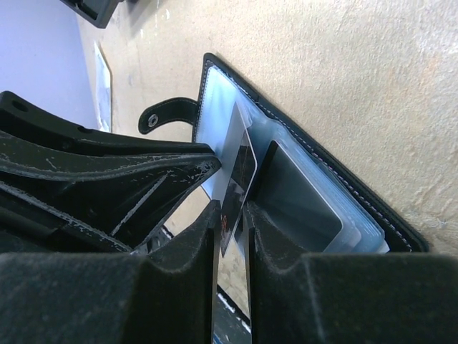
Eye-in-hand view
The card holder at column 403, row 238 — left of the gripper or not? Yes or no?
no
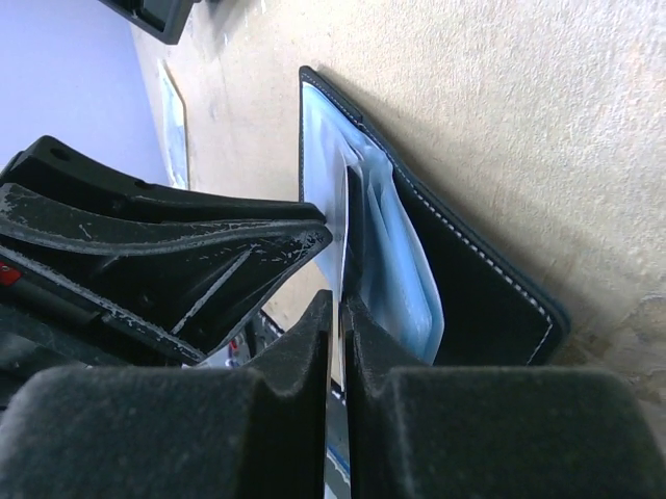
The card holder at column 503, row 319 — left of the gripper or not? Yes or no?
no
